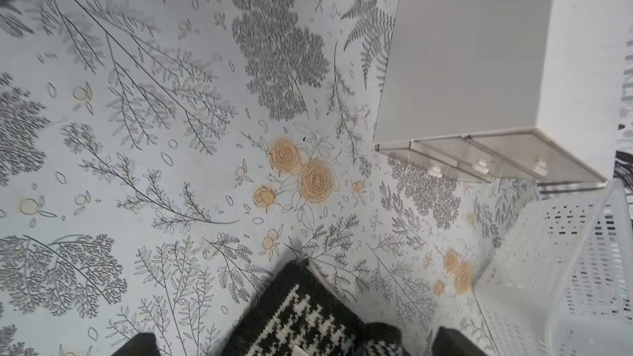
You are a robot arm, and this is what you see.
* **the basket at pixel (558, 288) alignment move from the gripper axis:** right 29.4 centimetres, down 15.5 centimetres
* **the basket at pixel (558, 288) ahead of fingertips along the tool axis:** 16.7 centimetres
